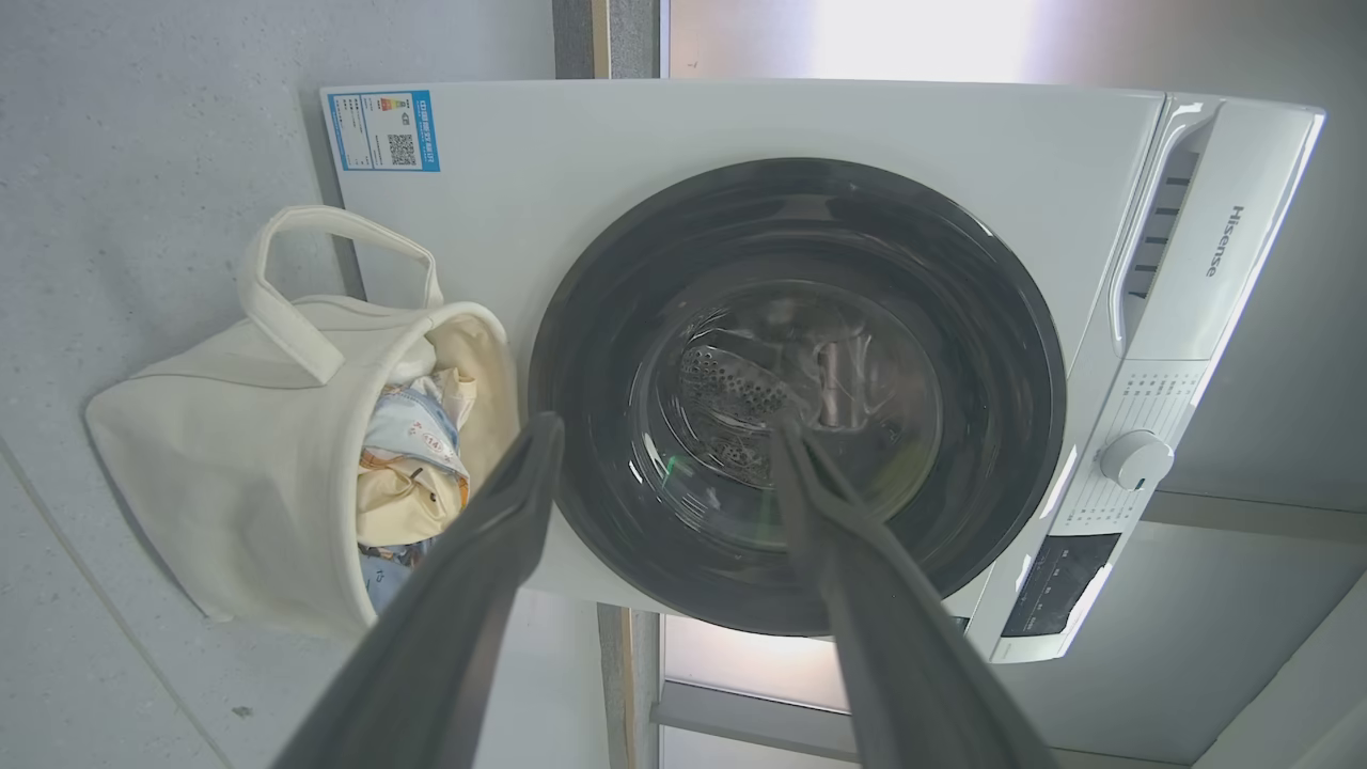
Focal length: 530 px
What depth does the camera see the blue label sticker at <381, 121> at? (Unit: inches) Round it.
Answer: 19 inches
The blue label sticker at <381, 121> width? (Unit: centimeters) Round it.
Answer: 7 centimeters
